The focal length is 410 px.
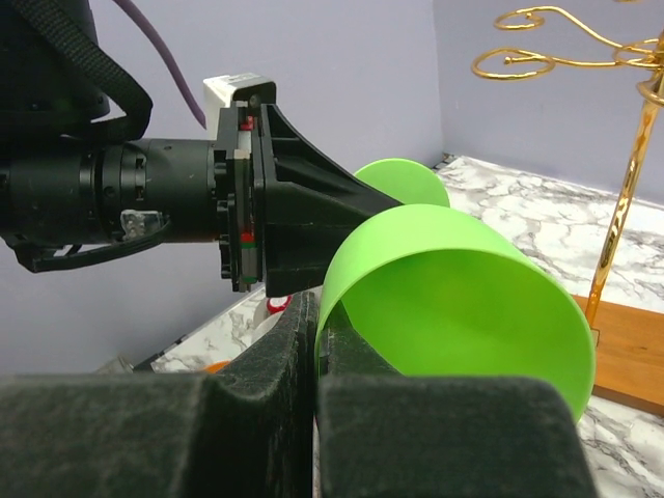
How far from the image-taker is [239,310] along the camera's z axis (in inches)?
24.99

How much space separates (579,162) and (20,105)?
759 mm

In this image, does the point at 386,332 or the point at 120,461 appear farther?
the point at 386,332

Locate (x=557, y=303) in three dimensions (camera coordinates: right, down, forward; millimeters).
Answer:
(68, 16, 123)

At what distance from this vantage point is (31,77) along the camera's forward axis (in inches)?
6.43

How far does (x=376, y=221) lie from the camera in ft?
0.48

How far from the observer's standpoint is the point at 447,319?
0.17 m

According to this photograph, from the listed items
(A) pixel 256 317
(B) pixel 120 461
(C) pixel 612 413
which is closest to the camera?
(B) pixel 120 461

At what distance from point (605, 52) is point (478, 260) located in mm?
598

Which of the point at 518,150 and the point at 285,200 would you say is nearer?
the point at 285,200

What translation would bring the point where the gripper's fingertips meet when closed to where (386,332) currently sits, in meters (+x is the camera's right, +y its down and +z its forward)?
(0.027, 0.014, 0.020)

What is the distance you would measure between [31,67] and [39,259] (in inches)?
3.52

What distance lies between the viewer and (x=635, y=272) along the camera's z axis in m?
0.53

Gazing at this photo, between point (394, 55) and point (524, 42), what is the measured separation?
0.691ft

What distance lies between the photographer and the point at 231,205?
18.1 centimetres

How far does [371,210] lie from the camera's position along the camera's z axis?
203 millimetres

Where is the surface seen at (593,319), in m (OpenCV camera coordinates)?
(0.274, 0.071, 0.427)

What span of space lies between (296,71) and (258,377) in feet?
2.01

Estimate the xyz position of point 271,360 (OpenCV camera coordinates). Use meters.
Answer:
(-0.013, 0.023, 0.085)

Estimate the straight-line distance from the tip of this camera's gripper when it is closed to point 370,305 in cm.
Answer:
2.9

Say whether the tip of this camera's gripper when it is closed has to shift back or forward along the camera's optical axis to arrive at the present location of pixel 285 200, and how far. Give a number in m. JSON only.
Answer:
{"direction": "forward", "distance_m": 0.032}

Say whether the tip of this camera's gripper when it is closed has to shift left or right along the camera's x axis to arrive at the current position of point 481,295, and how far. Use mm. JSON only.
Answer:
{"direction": "right", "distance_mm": 62}

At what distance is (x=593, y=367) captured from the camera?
0.375 feet

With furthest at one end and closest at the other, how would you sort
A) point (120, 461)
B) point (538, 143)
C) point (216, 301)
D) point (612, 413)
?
1. point (538, 143)
2. point (216, 301)
3. point (612, 413)
4. point (120, 461)

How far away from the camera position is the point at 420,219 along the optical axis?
5.26 inches

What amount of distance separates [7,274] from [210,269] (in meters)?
0.26

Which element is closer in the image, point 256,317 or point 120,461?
point 120,461
